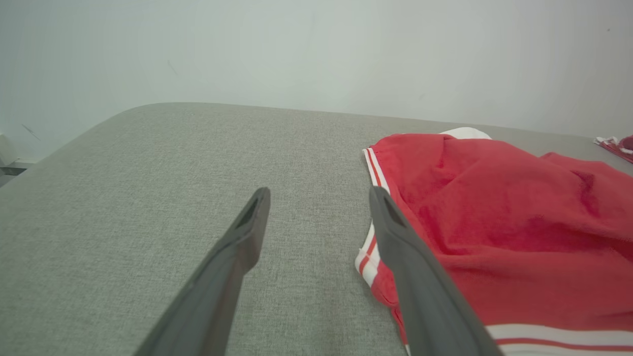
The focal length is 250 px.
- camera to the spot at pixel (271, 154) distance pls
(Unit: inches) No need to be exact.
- Roughly 12 in.
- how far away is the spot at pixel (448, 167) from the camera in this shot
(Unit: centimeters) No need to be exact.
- Roughly 23 cm.
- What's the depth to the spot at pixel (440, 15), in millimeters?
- Roughly 509 mm.
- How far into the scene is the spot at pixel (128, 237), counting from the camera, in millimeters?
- Roughly 191 mm.
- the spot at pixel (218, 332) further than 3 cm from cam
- Yes.
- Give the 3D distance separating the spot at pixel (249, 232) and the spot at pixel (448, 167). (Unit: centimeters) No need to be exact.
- Roughly 21 cm.
